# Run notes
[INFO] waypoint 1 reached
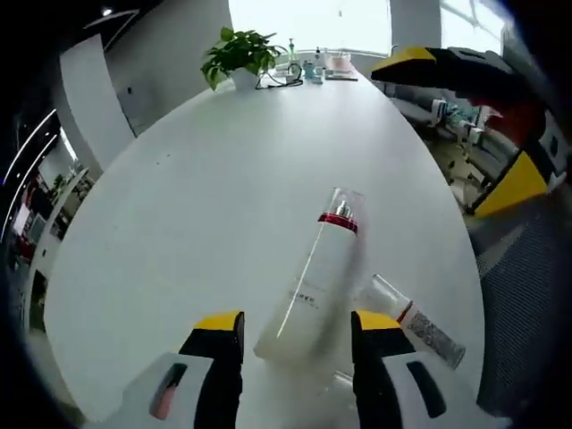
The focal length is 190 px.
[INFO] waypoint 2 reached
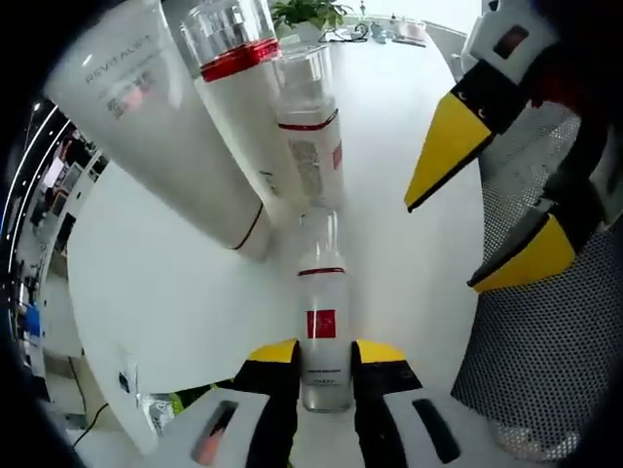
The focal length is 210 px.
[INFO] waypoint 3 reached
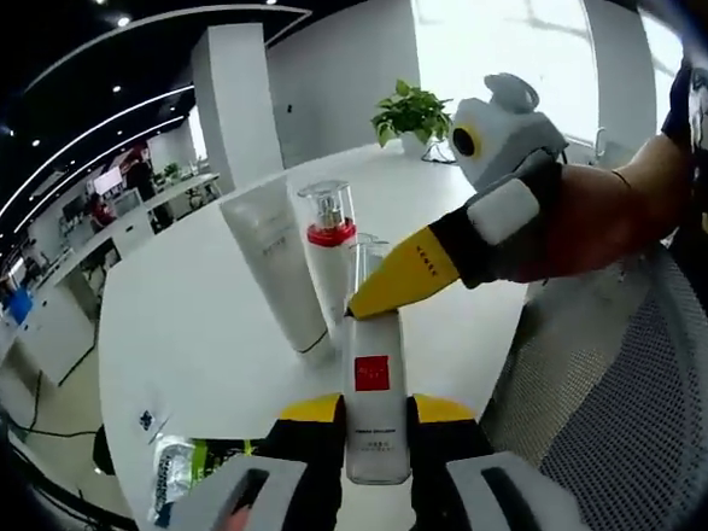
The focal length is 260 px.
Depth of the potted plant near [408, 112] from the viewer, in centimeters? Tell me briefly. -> 95.4 cm or so.
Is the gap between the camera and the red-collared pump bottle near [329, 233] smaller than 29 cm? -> Yes
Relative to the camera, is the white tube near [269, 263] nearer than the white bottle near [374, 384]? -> No
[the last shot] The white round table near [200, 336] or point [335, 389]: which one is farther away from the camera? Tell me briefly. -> The white round table near [200, 336] sits farther back.
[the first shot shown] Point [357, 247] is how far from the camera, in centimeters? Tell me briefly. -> Point [357, 247] sits about 18.8 cm away.
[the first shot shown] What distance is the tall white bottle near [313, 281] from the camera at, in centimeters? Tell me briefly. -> Looks like 13.2 cm.
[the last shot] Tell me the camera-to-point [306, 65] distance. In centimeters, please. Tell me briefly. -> That's 246.0 cm.
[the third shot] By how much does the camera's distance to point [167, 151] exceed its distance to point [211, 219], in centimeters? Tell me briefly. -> 284.9 cm more distance.
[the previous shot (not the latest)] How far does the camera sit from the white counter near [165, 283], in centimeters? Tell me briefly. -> I'd say 15.9 cm.
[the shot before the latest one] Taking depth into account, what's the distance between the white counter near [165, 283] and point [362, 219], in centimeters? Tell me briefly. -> It's about 19.5 cm.
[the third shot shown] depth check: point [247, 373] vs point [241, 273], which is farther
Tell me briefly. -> Probably point [241, 273].
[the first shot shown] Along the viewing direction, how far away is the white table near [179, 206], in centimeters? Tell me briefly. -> It's about 25.7 cm away.
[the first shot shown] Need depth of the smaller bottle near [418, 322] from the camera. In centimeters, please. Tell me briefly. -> Approximately 12.2 cm.
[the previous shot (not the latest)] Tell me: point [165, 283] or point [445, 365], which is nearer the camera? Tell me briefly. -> point [445, 365]
